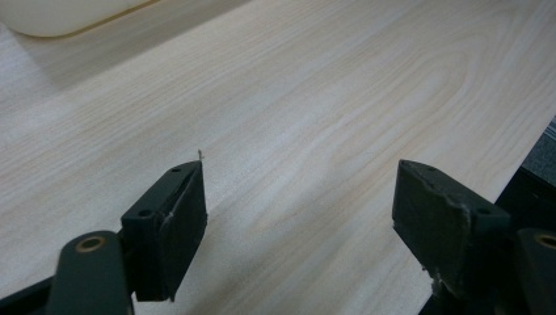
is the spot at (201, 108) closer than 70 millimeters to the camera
No.
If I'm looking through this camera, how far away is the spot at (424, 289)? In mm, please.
Around 114 millimeters.
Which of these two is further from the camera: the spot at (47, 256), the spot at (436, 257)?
The spot at (47, 256).
